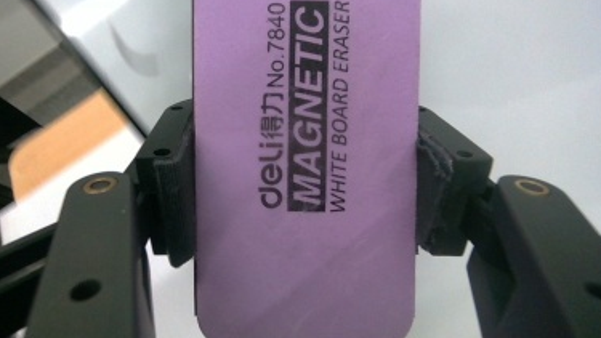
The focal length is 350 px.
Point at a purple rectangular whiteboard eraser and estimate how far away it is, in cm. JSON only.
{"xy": [306, 31], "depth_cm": 9.1}
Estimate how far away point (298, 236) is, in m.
0.093
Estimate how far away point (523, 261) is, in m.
0.060
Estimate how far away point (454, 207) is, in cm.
8.3
